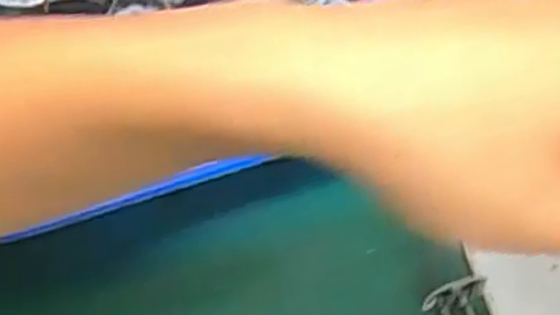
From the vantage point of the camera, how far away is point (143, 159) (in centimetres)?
22.4

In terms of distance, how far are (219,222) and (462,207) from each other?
15.8 centimetres

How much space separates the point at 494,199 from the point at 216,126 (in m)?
0.068

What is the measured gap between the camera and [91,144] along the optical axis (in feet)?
0.726

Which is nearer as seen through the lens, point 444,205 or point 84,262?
point 444,205

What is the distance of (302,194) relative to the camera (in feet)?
1.147

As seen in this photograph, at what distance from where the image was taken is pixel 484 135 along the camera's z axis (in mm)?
197

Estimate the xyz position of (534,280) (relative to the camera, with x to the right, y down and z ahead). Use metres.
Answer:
(0.096, 0.046, 0.318)

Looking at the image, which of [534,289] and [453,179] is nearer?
[453,179]

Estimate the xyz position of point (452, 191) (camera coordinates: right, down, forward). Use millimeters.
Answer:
(40, 8, 201)

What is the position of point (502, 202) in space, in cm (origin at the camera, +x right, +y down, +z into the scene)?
(5.3, 1.1, 20.2)

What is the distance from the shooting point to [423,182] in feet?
0.658

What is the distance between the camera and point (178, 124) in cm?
21.0

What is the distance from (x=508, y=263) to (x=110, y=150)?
0.168m

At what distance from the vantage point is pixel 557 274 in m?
0.320

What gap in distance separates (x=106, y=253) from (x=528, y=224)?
18.5 centimetres

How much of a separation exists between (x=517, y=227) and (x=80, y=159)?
0.368ft

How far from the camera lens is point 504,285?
31.5 cm

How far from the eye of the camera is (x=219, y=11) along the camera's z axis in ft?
0.743

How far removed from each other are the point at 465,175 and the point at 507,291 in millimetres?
130
